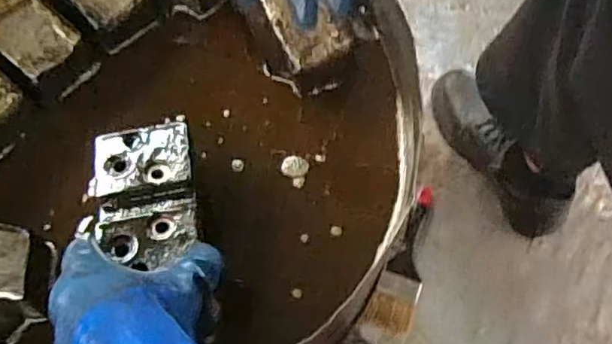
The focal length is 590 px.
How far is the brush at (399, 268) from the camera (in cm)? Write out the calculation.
Opposite edges: (431, 189), (371, 326)
Actual size across the line of sight ≈ 20.4 cm
Size in the image = √((431 − 371)² + (326 − 189)²) = 150 px
Distance = focal length × actual size / size in the image = 590 × 20.4 / 150 = 80.2 cm
